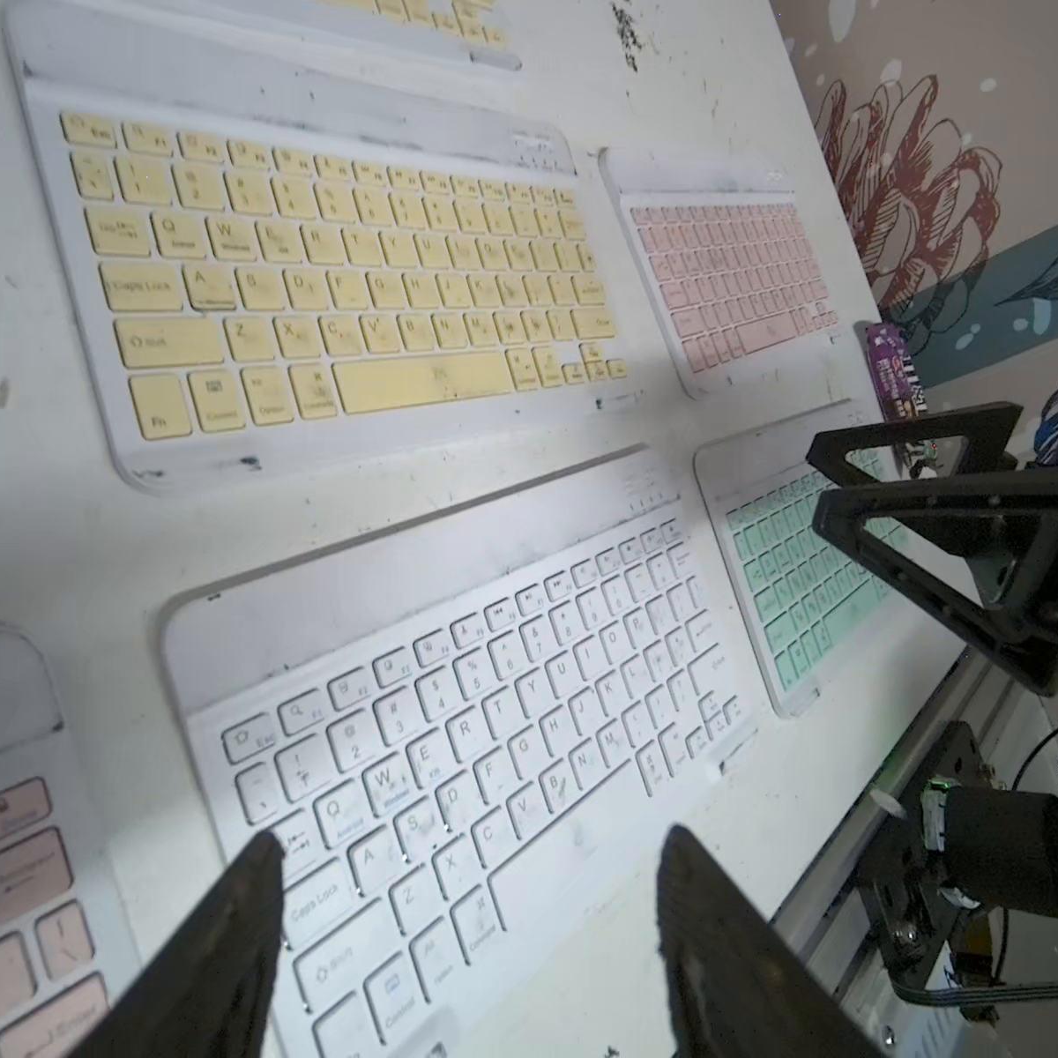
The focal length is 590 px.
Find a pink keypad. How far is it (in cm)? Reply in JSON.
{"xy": [732, 258], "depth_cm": 40.8}
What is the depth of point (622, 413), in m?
0.311
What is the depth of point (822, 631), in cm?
37.2
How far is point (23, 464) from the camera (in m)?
0.159
